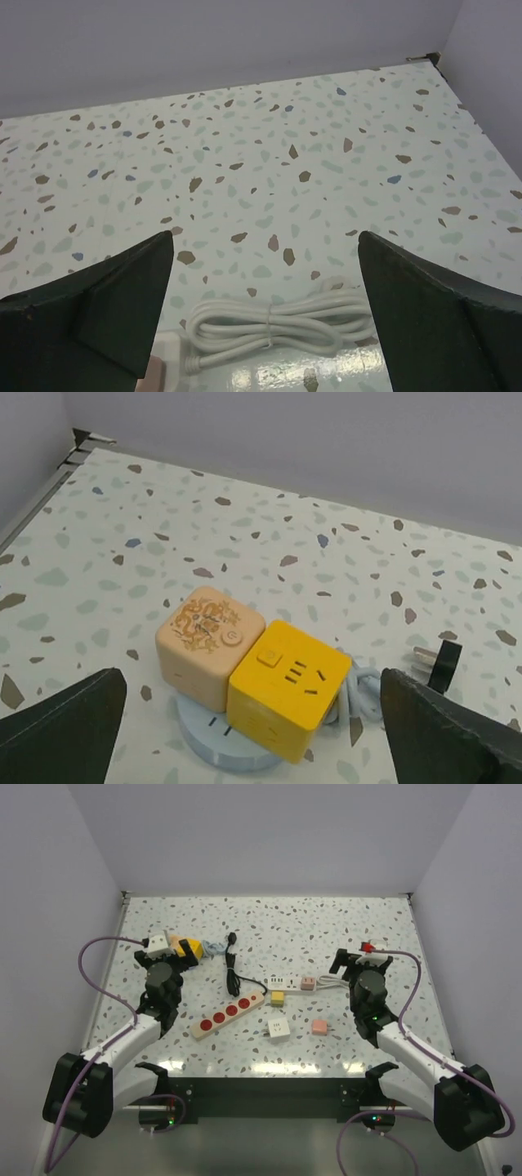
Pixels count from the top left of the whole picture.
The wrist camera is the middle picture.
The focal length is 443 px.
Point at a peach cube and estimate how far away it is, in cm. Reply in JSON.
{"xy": [206, 642], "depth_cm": 27.6}
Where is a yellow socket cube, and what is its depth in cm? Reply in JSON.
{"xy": [285, 687], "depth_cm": 26.2}
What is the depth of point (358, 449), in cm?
50.8
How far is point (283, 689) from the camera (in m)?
0.262
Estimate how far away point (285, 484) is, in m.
0.557
